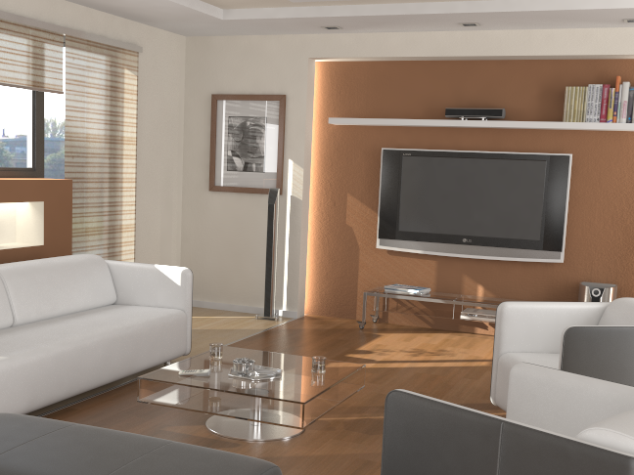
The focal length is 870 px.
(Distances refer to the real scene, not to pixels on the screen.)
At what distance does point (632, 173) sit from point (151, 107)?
405cm

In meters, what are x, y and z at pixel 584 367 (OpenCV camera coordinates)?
(1.31, 0.64, 4.25)

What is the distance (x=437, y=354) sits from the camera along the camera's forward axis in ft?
21.5

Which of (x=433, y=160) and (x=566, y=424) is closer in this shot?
(x=566, y=424)

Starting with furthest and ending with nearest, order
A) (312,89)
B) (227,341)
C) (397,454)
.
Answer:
1. (312,89)
2. (227,341)
3. (397,454)

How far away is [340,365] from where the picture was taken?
4740 mm

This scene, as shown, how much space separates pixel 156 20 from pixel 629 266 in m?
4.33

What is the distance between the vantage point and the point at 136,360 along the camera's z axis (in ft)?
17.2

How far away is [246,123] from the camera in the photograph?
25.9 ft

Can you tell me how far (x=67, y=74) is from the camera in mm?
6474

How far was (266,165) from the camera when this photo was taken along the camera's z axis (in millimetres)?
7855

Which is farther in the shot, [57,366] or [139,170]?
[139,170]

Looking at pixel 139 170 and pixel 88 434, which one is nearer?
pixel 88 434

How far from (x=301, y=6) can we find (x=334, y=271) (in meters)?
2.41

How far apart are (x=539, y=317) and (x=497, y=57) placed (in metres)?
2.92

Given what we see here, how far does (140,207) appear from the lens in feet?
24.7

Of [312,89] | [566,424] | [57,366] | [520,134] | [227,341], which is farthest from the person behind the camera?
[312,89]

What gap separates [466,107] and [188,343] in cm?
322

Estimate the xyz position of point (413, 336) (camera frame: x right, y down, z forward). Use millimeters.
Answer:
(802, 828, 7221)

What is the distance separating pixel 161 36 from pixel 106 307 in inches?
115

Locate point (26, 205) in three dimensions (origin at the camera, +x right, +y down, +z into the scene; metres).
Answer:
(-2.10, -0.23, 6.24)

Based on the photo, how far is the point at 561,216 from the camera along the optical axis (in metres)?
7.11

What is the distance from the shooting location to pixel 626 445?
2334 millimetres
